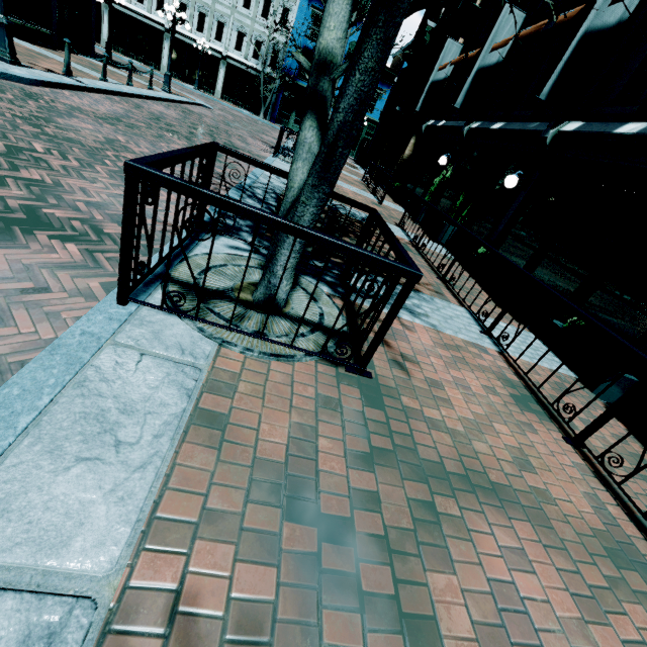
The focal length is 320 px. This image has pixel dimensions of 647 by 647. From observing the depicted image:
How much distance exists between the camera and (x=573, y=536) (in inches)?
90.1

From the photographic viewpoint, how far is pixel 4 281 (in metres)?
2.38

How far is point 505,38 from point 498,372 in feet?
36.7

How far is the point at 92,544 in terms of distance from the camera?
127 centimetres

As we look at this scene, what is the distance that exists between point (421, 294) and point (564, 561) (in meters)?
3.84

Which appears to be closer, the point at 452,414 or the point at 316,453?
the point at 316,453

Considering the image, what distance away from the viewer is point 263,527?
61.8 inches

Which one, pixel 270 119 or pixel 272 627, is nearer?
pixel 272 627

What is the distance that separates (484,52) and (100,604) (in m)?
15.0

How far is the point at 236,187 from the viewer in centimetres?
643

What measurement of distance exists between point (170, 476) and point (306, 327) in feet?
5.95

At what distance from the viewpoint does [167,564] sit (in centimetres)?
132

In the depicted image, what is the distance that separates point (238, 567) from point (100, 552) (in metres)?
0.54

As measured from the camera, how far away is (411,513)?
195 centimetres

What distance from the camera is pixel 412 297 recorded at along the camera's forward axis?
200 inches

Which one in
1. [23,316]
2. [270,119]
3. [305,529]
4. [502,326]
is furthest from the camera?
[270,119]

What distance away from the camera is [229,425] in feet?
6.45

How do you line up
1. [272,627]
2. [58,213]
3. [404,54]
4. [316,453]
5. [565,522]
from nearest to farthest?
[272,627], [316,453], [565,522], [58,213], [404,54]

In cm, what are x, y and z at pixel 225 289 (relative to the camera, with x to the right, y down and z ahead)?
(-95, -33, 315)

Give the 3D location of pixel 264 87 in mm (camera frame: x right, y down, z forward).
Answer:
(-5630, -22472, 30797)

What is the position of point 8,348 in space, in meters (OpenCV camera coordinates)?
(-1.91, 0.15, 1.96)

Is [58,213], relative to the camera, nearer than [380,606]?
No

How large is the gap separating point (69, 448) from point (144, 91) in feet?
55.6
